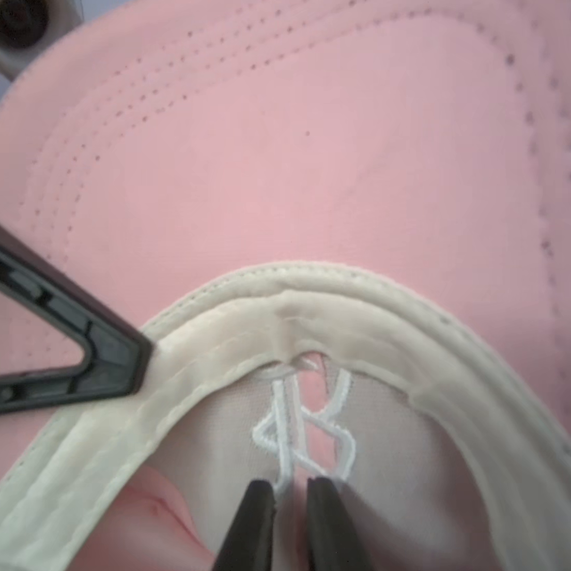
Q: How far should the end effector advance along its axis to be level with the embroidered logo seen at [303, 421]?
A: 0.5 cm
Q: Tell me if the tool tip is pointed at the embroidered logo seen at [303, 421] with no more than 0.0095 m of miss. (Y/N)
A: N
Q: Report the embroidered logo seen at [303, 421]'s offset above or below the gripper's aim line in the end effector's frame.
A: up: 2.1 cm
